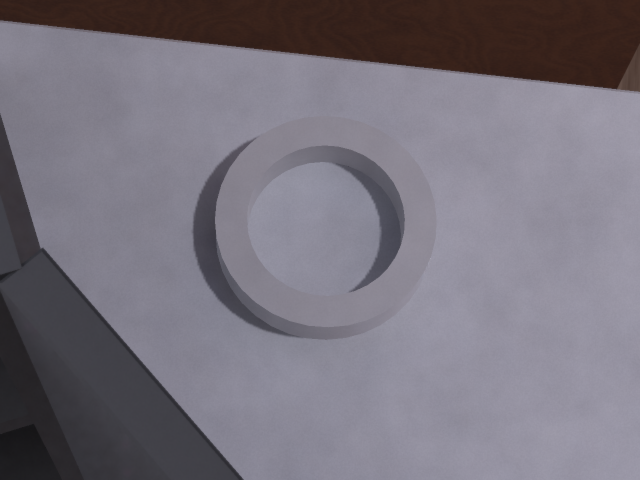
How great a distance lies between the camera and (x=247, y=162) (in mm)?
930

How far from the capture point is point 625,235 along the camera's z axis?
0.952 metres

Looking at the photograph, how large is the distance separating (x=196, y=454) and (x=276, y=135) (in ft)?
1.629

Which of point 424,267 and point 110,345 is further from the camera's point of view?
point 424,267

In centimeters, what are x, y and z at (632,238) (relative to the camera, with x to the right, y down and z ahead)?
(15.5, -0.1, 95.1)

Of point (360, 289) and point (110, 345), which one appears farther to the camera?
point (360, 289)

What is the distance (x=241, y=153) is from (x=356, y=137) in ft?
0.186

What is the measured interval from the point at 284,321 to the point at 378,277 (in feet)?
0.162

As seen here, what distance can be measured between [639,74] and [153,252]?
3.519ft

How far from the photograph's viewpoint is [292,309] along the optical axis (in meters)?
0.909

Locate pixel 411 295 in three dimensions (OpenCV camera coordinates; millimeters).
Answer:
(44, 27, 931)

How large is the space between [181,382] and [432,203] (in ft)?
0.487

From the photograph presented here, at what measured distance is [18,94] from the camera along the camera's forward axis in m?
0.962

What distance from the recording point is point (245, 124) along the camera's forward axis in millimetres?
962

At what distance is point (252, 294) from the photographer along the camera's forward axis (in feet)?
2.987

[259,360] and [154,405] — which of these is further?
[259,360]

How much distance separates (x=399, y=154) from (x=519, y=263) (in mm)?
81

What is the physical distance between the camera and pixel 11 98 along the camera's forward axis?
961 millimetres

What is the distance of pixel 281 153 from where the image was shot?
3.058 feet

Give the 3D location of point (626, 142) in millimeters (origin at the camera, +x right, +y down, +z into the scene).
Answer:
(154, -49, 967)

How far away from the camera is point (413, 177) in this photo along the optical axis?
36.66 inches
